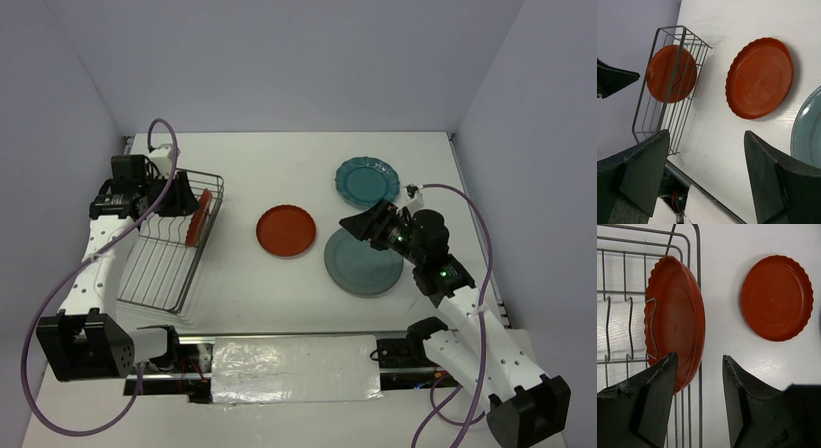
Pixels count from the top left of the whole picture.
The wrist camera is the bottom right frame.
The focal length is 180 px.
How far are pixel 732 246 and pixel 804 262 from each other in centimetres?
17.6

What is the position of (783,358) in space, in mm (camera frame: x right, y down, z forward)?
(165, 50, 406)

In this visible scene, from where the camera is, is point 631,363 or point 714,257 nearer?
point 631,363

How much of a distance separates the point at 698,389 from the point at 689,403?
0.03 m

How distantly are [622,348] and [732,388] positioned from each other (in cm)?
26.2

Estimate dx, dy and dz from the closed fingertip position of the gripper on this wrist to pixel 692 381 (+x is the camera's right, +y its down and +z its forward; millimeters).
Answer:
(-24, 68, 195)

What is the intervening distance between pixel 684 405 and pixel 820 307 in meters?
0.38

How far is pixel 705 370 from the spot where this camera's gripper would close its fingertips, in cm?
20.8

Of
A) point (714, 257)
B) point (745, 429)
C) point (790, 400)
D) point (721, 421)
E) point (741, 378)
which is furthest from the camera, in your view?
point (721, 421)

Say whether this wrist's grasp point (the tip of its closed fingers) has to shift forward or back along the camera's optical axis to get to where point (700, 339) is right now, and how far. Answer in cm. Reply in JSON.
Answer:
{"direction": "forward", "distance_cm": 2.7}

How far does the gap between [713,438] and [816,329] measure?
33.6cm

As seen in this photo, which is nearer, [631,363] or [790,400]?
[790,400]

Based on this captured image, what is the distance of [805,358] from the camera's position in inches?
16.72

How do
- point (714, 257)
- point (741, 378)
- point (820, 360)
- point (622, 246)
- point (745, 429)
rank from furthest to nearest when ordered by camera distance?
point (820, 360), point (714, 257), point (622, 246), point (741, 378), point (745, 429)

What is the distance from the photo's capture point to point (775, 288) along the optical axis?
38.6 centimetres

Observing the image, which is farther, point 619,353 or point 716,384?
point 716,384

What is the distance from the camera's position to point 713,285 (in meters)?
0.35

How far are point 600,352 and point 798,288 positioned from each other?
41.0 centimetres

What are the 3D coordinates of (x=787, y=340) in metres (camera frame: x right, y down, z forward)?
(0.172, 0.010, 0.406)

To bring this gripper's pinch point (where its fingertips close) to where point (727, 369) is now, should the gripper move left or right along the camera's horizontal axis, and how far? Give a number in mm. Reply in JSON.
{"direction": "right", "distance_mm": 20}

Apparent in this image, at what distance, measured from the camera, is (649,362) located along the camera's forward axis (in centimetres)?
29.5

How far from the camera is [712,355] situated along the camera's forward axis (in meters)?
0.35

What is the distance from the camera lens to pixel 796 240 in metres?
0.40

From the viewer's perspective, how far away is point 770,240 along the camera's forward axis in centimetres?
37.8

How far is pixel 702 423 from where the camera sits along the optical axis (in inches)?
14.00

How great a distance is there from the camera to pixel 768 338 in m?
0.38

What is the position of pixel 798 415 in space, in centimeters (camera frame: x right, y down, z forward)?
(1.7, 1.5, 3.4)
